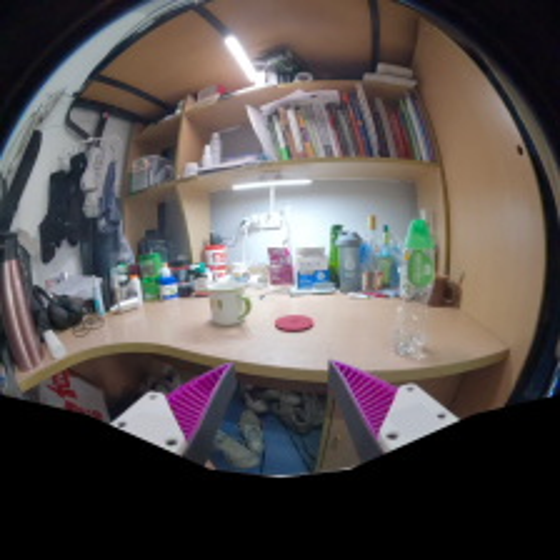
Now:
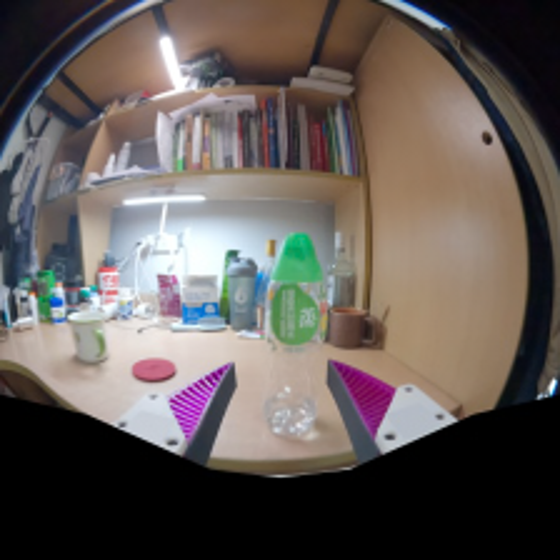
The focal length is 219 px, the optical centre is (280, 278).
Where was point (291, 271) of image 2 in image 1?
[417, 242]
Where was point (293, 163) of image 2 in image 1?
[383, 151]
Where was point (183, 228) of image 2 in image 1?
[283, 207]
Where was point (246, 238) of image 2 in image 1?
[342, 213]
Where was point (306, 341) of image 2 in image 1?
[425, 286]
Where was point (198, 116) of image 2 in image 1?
[290, 109]
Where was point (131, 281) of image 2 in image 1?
[239, 256]
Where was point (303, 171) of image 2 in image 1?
[392, 158]
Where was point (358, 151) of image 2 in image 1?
[431, 139]
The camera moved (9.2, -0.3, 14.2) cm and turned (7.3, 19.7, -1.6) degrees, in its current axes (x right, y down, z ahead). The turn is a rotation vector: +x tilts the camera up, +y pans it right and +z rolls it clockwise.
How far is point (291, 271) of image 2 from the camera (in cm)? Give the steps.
In image 1: (417, 242)
Lens distortion: too large to triangulate
Depth by eye ≈ 19.5 cm
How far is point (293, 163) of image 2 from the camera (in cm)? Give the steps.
In image 1: (383, 151)
Lens distortion: too large to triangulate
Depth by eye ≈ 55.8 cm
